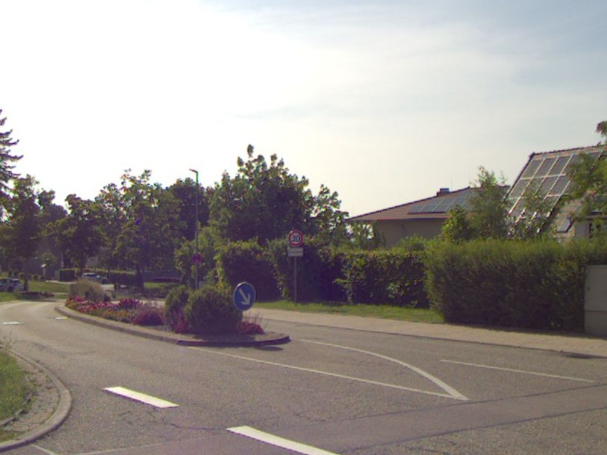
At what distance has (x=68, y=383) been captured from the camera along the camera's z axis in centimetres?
1002

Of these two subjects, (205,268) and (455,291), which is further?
(205,268)

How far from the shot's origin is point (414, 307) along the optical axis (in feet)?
86.3

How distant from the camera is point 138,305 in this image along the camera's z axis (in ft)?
68.4

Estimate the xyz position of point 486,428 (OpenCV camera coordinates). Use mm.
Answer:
(1727, 1873, 7932)

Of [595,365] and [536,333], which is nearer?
[595,365]

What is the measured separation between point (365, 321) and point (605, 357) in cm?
864

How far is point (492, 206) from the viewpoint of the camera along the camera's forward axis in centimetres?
3281

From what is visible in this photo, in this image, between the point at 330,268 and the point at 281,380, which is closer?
the point at 281,380

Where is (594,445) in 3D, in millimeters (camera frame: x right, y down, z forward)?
(2497, 1853, 7360)

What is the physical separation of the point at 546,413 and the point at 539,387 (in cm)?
196

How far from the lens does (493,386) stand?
1092 cm

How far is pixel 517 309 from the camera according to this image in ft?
67.7

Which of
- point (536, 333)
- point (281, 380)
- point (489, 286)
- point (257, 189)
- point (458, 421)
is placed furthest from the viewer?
point (257, 189)

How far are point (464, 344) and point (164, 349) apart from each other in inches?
240

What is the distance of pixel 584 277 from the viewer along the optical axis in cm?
1915

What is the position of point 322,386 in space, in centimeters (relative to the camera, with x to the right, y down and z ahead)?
(23, 200, 1035)

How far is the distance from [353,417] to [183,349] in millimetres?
6610

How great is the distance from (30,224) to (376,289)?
3309 cm

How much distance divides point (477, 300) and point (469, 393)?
1176 cm

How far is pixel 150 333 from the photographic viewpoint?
57.8ft

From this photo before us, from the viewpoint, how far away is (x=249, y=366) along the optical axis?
480 inches

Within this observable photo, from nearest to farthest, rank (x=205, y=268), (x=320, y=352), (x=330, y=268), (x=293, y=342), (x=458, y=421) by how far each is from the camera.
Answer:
(x=458, y=421), (x=320, y=352), (x=293, y=342), (x=330, y=268), (x=205, y=268)
